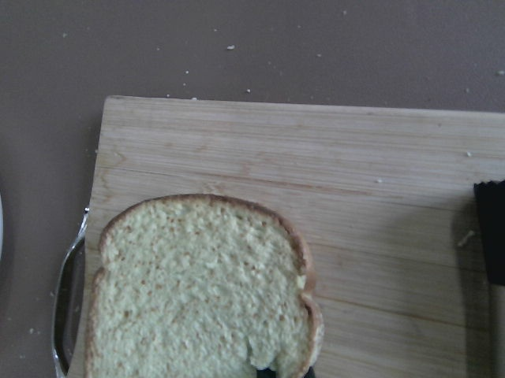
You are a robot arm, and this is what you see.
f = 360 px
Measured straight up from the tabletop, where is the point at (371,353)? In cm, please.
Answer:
1.5 cm
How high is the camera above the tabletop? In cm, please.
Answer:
18.6 cm
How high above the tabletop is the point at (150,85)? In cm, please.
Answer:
0.0 cm
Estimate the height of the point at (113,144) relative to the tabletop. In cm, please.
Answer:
1.7 cm
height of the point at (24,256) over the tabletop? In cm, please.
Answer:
0.0 cm
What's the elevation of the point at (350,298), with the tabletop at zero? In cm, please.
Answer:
1.6 cm
